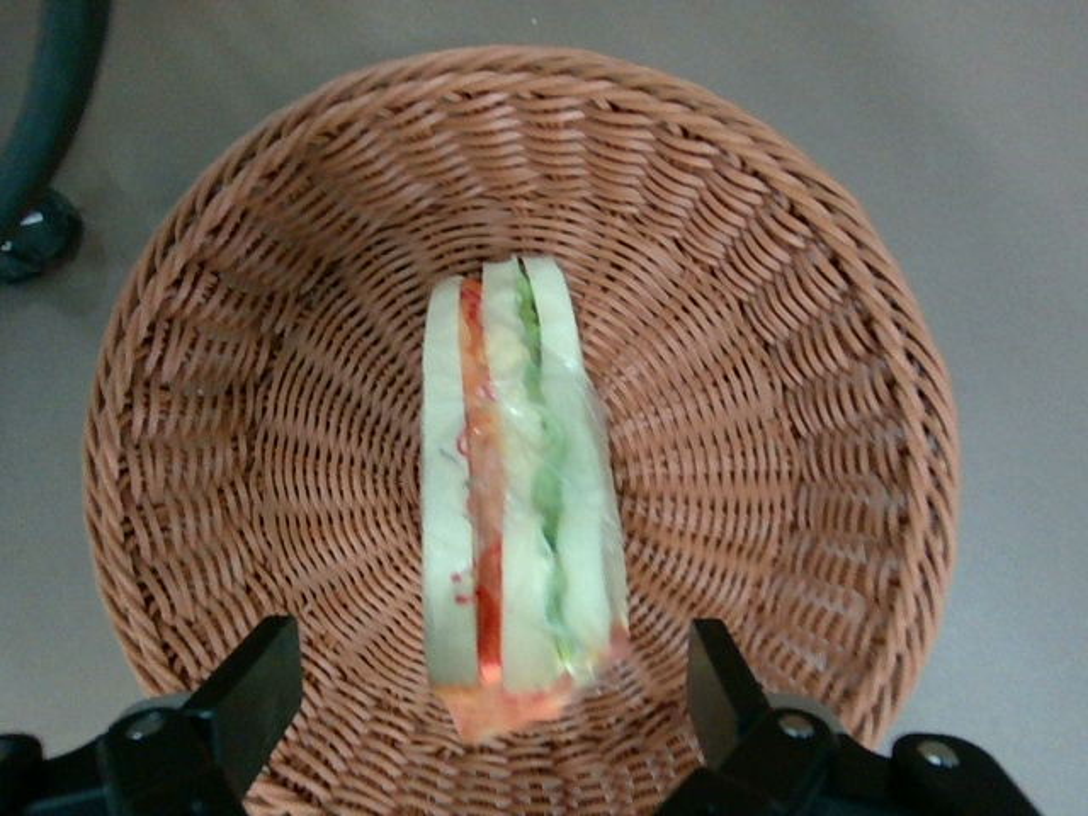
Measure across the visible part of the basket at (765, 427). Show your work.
Real size ≈ 29.0 cm
Edges: (85, 430), (956, 430)
Size in pixels = 956 - 85 = 871 px
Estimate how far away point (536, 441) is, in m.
0.173
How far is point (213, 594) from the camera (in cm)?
25.4
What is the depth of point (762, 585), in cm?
25.4
